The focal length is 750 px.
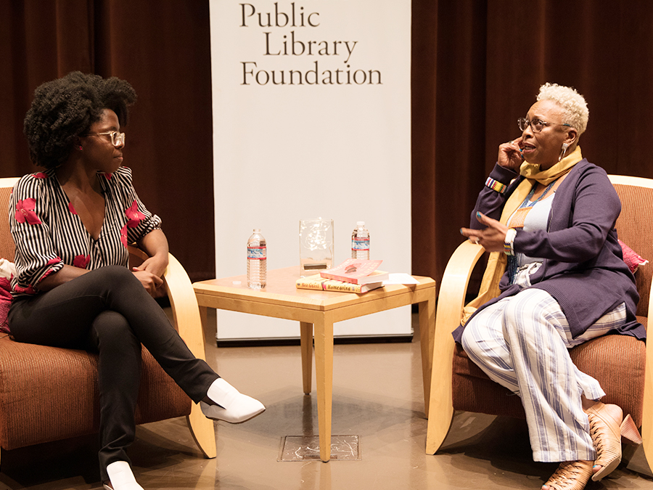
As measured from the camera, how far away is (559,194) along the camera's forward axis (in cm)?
246

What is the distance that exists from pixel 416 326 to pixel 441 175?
3.36 feet

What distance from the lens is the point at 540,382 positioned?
214 centimetres

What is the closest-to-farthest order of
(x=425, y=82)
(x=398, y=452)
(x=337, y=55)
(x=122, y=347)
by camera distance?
(x=122, y=347), (x=398, y=452), (x=337, y=55), (x=425, y=82)

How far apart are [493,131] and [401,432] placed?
2.37 meters

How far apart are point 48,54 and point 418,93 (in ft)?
7.23

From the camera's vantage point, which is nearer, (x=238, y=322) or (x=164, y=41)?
(x=238, y=322)

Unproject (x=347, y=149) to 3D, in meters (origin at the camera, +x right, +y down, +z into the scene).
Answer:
(0.10, -0.47, 3.73)

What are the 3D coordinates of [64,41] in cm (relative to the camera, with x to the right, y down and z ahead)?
(-150, -116, 427)

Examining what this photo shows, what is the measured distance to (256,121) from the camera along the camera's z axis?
3704 millimetres

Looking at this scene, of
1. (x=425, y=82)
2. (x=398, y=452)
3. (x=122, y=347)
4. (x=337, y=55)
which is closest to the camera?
(x=122, y=347)

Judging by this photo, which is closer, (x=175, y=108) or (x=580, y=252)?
(x=580, y=252)

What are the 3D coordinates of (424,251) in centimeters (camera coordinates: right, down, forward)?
(62, 4, 469)

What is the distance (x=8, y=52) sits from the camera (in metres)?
4.28

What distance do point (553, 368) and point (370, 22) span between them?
216 cm

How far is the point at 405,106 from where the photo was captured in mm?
3712

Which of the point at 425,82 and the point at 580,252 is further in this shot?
the point at 425,82

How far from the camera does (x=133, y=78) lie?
454 centimetres

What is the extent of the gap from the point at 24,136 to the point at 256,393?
2290 millimetres

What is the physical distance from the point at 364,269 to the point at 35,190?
3.59 feet

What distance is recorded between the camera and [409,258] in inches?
149

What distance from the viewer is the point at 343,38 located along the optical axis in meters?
3.67

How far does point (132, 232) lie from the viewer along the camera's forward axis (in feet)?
8.58
